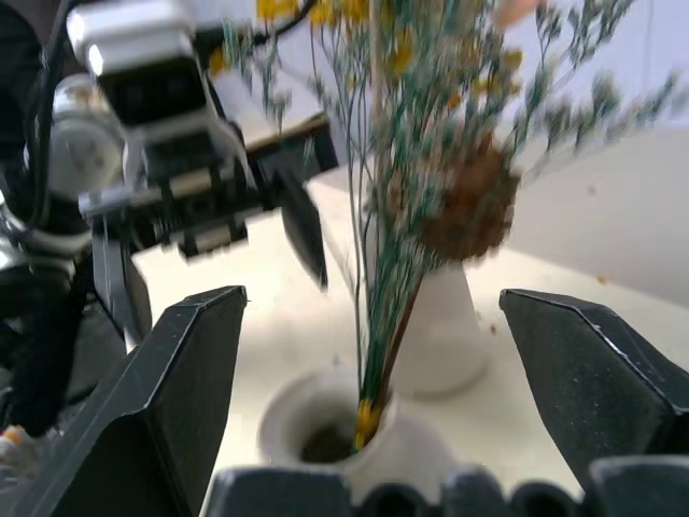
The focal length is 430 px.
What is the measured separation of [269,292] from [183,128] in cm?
29.9

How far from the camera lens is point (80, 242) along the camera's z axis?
0.326 m

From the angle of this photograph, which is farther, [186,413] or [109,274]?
[109,274]

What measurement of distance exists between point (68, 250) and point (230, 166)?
200mm

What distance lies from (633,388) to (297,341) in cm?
34.6

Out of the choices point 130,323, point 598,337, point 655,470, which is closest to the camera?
point 655,470

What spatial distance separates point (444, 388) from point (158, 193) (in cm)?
21.7

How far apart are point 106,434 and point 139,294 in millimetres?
127

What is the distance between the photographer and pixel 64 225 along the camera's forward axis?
30.5cm

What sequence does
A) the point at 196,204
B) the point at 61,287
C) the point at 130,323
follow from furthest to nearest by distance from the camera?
the point at 61,287, the point at 196,204, the point at 130,323

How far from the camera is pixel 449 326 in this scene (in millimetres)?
276

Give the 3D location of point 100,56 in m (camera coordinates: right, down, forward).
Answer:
(-0.093, -0.078, 0.164)

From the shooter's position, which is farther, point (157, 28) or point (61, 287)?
point (61, 287)

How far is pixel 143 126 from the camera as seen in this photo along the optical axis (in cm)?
19.7

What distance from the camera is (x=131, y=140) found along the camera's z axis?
7.95 inches

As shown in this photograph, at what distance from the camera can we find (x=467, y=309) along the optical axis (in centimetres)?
28.5

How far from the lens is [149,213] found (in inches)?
7.66

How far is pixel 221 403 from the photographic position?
0.270ft

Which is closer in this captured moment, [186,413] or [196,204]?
[186,413]

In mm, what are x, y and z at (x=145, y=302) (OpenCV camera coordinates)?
(-79, 18, 173)

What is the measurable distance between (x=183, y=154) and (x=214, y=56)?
46 millimetres

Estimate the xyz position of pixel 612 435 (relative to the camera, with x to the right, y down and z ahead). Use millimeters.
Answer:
(43, 28, 67)

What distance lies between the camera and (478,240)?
0.564 feet
